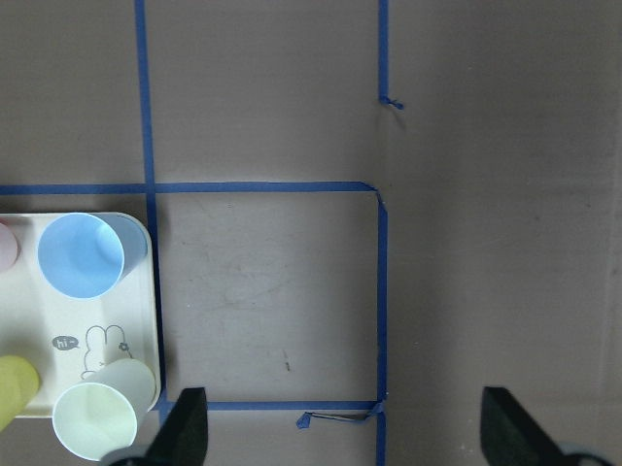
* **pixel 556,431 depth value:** 0.496 metres
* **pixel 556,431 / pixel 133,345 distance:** 0.473 metres
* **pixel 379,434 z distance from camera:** 0.497 metres
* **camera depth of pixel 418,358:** 0.486 metres
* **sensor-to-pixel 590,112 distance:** 0.453 metres
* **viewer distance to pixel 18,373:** 0.459 metres
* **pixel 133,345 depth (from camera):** 0.486 metres
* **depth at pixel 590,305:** 0.478 metres
